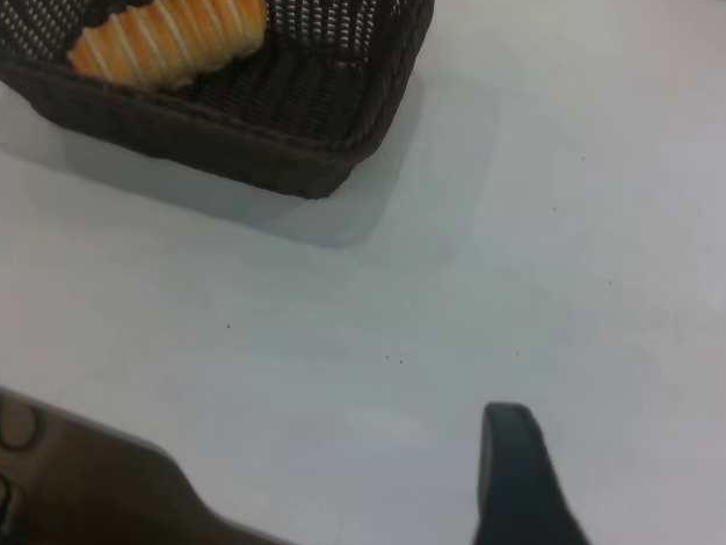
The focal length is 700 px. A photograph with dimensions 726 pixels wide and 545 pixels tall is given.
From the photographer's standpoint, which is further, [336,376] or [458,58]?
[458,58]

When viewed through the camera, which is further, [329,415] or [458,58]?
[458,58]

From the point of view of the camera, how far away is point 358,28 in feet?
1.857

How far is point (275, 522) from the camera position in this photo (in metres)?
0.409

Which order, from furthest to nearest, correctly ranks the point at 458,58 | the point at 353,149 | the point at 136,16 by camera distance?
the point at 458,58, the point at 136,16, the point at 353,149

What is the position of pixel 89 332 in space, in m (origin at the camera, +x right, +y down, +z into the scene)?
(-0.179, 0.039, 0.463)

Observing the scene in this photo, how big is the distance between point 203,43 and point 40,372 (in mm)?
252

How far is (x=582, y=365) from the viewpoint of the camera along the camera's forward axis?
47.3 centimetres

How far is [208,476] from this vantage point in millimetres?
420

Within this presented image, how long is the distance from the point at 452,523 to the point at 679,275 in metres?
0.248

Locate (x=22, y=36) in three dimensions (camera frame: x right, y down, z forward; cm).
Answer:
(-23.2, -16.1, 48.6)

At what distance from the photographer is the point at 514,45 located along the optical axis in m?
0.628

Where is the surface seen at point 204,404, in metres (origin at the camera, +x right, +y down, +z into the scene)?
(-0.099, 0.083, 0.442)

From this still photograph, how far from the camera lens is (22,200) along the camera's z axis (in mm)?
512

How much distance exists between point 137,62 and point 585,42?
1.264ft

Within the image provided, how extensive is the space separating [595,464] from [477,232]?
18.0cm

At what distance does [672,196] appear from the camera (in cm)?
55.2

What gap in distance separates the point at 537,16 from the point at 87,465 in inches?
42.03

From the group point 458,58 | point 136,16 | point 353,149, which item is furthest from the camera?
point 458,58

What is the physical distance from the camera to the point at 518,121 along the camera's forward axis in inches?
22.93

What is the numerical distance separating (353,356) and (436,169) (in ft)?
0.567

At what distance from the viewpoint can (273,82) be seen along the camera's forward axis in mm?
563

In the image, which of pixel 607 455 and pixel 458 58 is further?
pixel 458 58
